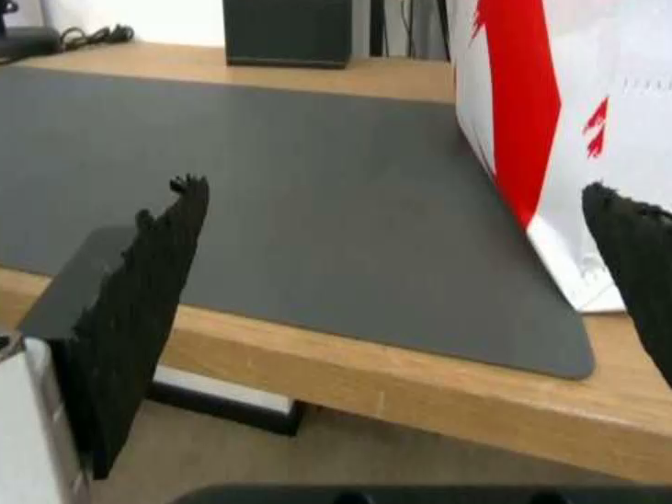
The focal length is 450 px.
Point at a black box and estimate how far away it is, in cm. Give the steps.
Position in the image: (278, 24)
Endpoints: (224, 26), (350, 26)
Size in the image = 350 - 224 = 126 px
Actual size ~ 20.5 cm
Distance from the camera = focal length * actual size / size in the image = 450 * 20.5 / 126 = 73.2 cm
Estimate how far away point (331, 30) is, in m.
0.718
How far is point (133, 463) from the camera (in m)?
1.187
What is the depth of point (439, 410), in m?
0.216
